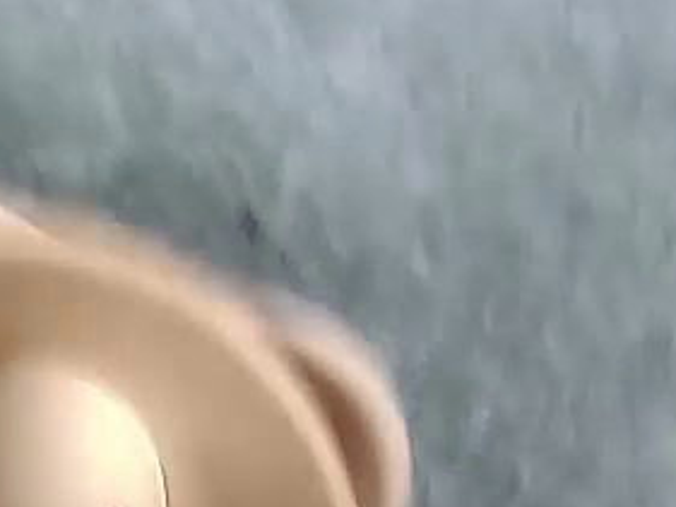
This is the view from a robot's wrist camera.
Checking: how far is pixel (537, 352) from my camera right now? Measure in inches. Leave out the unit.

12.5

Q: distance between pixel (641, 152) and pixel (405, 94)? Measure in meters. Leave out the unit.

0.075

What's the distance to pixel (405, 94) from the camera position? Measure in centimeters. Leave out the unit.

31.4

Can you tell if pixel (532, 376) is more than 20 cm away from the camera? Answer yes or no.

yes

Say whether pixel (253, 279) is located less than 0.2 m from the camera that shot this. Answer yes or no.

no

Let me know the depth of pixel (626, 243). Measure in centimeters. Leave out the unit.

33.3

